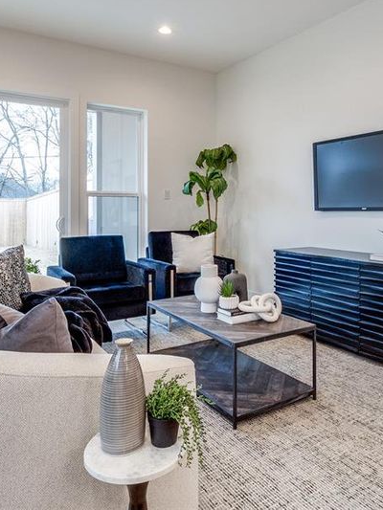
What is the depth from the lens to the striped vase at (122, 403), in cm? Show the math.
Edge pixels: (122, 338), (122, 455)
Physical span across the line of sight ≈ 28.8 cm
Apparent span = 455 − 338 = 117 px
Focal length ≈ 400 px
Depth = focal length × physical span / apparent span = 400 × 28.8 / 117 = 98.5 cm
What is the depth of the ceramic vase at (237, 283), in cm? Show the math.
Edge pixels: (227, 274), (248, 299)
Physical span across the line of sight ≈ 28.6 cm
Apparent span = √((248 − 227)² + (299 − 274)²) = 33 px
Depth = focal length × physical span / apparent span = 400 × 28.6 / 33 = 346.7 cm
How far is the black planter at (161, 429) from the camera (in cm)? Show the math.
Edge pixels: (163, 418), (163, 448)
Physical span across the line of sight ≈ 7.7 cm
Apparent span = 448 − 418 = 30 px
Depth = focal length × physical span / apparent span = 400 × 7.7 / 30 = 102.7 cm
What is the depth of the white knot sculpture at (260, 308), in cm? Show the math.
Edge pixels: (237, 307), (282, 307)
Physical span across the line of sight ≈ 27.3 cm
Apparent span = 282 − 237 = 45 px
Depth = focal length × physical span / apparent span = 400 × 27.3 / 45 = 242.7 cm
